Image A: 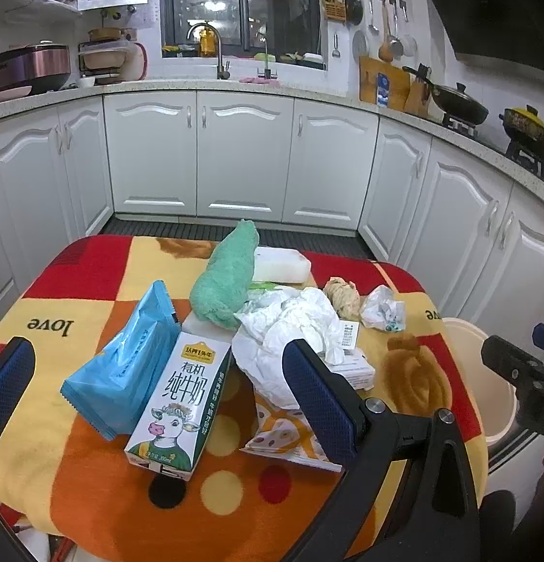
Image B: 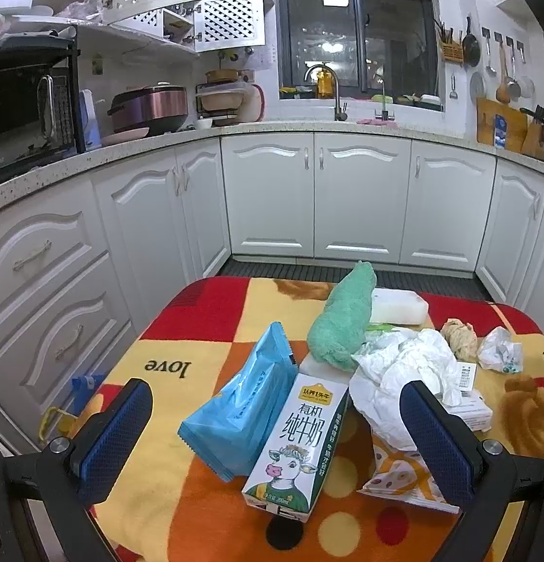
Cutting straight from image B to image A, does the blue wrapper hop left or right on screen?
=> Left.
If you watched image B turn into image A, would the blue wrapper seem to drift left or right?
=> Left.
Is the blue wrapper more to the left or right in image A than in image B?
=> Left.
